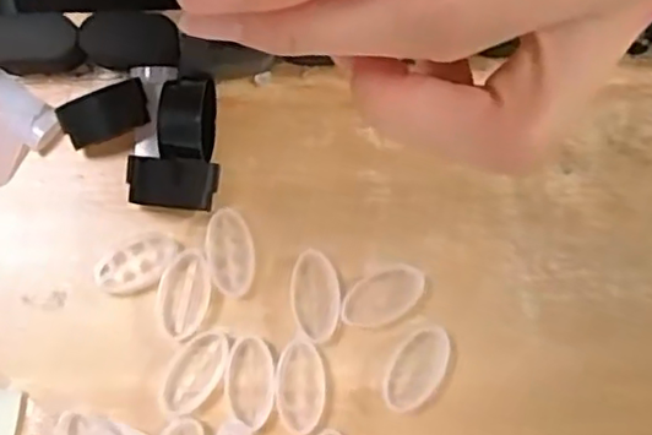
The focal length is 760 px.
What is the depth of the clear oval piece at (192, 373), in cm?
27.2
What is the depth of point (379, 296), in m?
0.277
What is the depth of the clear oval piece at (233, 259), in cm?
28.5
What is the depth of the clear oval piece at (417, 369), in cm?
27.4
